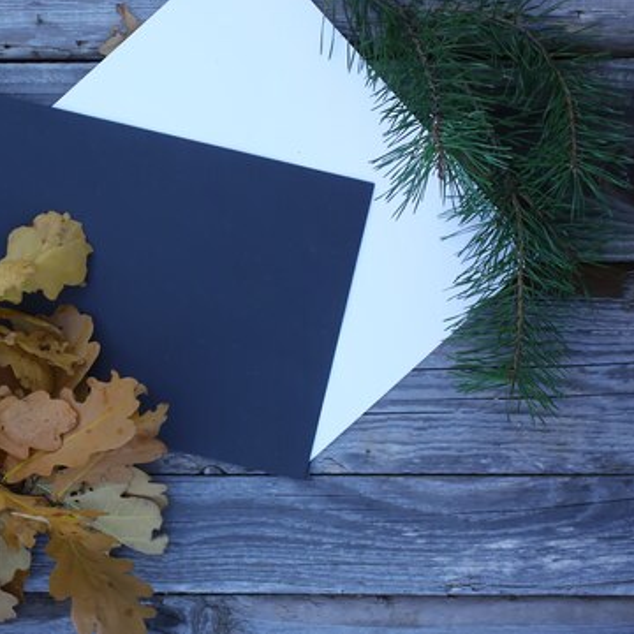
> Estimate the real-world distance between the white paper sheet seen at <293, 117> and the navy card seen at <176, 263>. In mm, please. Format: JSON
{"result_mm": 125}
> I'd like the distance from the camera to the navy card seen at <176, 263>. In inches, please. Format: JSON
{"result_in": 48.0}
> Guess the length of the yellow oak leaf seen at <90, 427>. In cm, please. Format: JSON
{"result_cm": 10.3}
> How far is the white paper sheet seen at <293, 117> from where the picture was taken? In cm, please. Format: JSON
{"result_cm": 121.9}
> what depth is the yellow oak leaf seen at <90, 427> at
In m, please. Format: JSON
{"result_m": 1.156}
